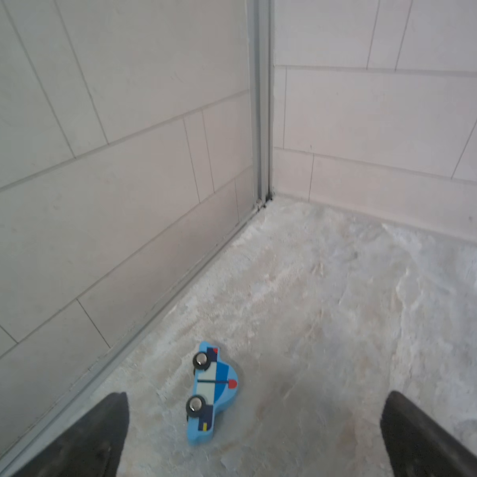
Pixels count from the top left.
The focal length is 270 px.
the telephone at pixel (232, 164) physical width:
can't see any telephone
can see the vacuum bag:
NO
blue toy car (x, y):
(211, 392)
